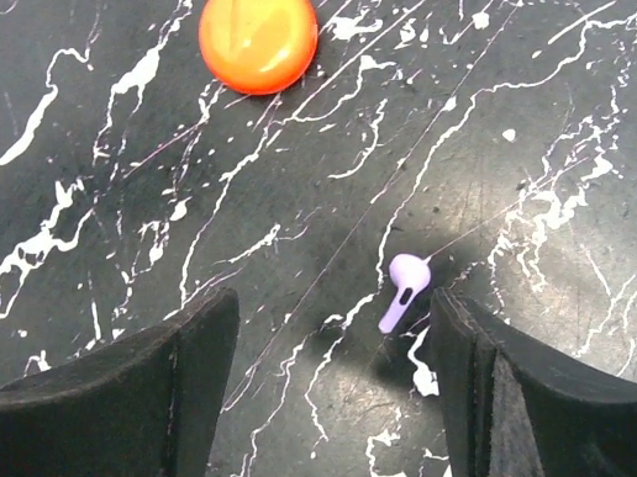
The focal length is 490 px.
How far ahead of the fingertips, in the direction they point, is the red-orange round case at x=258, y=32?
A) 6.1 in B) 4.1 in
B

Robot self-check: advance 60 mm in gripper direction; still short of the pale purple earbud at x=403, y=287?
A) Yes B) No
B

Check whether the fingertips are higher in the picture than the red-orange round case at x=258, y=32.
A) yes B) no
B

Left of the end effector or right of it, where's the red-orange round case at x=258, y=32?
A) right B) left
B

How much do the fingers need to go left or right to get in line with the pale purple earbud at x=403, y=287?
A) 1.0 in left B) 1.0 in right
B

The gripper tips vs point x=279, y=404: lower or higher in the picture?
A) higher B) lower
A

